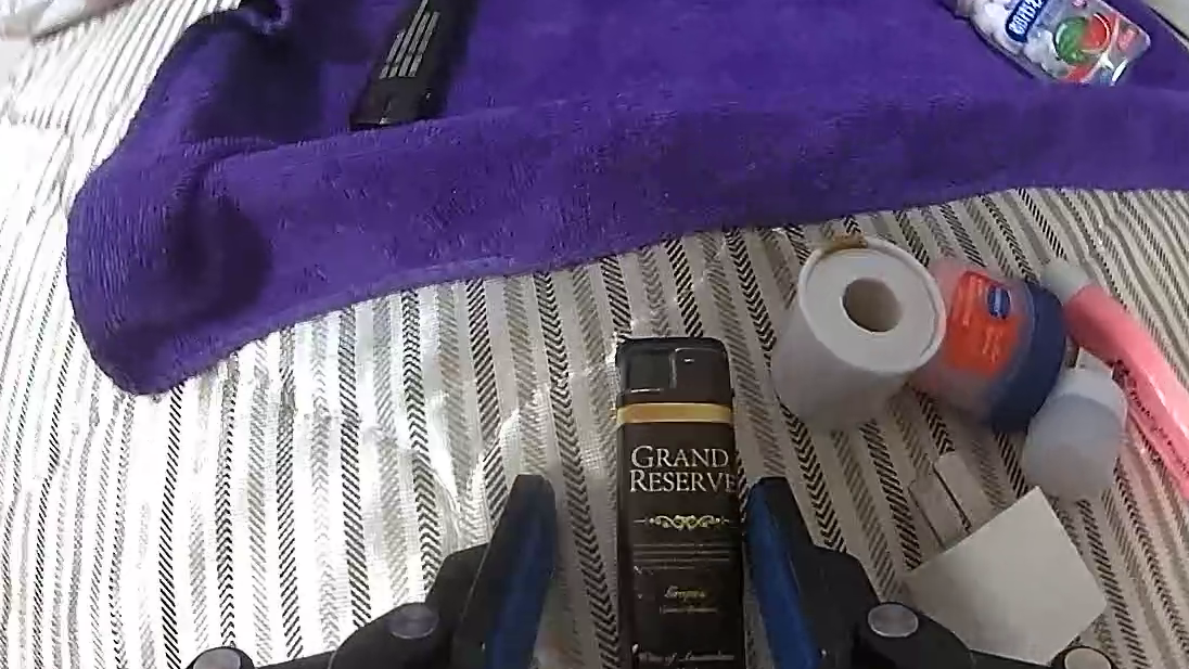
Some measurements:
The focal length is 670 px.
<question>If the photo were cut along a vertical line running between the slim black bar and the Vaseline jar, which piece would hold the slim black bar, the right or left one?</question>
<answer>left</answer>
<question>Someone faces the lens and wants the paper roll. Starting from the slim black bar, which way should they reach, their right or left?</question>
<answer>left</answer>
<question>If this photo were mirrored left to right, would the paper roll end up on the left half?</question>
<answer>yes</answer>
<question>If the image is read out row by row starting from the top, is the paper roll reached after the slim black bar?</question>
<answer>yes</answer>
